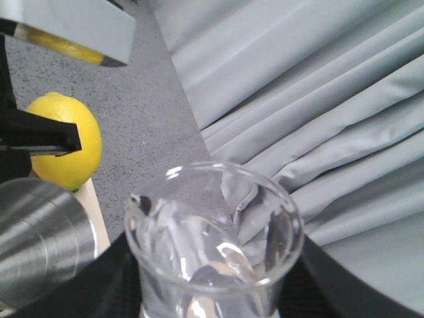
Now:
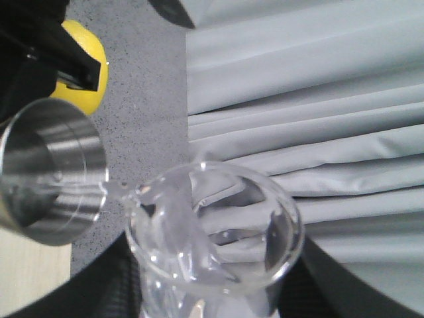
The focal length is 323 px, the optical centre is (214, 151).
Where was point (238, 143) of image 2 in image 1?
[255, 139]
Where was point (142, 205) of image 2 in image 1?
moved
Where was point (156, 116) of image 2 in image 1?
[168, 143]
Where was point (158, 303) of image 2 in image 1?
moved
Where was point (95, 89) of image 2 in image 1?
[80, 148]
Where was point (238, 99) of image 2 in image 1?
[240, 98]
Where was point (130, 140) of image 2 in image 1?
[151, 174]
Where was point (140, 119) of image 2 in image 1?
[154, 152]
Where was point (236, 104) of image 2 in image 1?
[240, 102]
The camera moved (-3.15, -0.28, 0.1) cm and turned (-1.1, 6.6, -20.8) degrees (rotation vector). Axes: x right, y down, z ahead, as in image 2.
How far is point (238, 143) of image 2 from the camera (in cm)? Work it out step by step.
Match in image 1: (255, 139)
Lens distortion: small
With the camera's turn undone = (255, 139) rotated by (1.1, -6.6, 20.8) degrees = (221, 142)
Shift in x = 221 - 238 = -17 px
Pixels from centre = 221 - 214 = 7 px
Depth = (focal length * move right - pixels from centre * move ahead) / shift = (323 * (-3.15) - 7 * 0.1) / (-17) = (-1017.45 - 0.7) / (-17) = -1018.15 / (-17) = 59.9 cm
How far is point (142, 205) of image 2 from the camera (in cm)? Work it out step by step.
Match in image 1: it moved, so can't triangulate
Depth by eye: about 10.2 cm
